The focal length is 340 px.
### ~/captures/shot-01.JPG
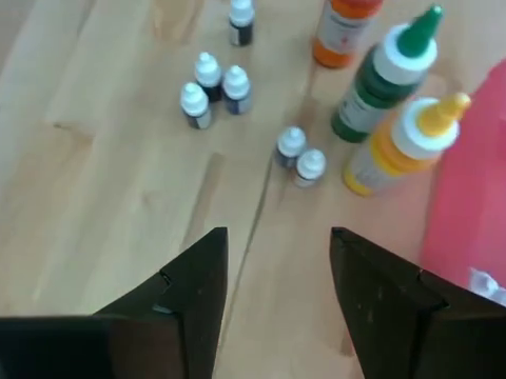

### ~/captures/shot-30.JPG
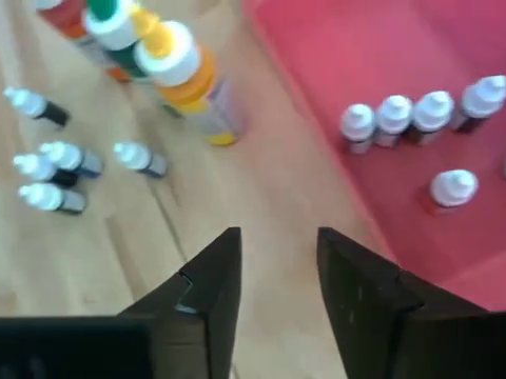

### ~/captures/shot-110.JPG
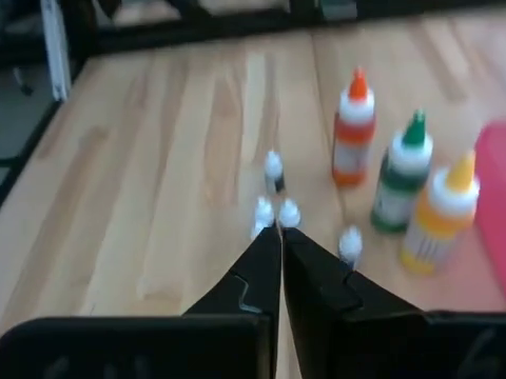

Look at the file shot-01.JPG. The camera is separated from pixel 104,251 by 23.9 centimeters.
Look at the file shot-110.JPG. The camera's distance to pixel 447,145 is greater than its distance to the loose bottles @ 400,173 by 11.2 centimeters.
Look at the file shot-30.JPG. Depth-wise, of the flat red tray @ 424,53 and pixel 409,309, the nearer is pixel 409,309.
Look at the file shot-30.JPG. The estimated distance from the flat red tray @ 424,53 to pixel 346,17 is 6.0 centimeters.
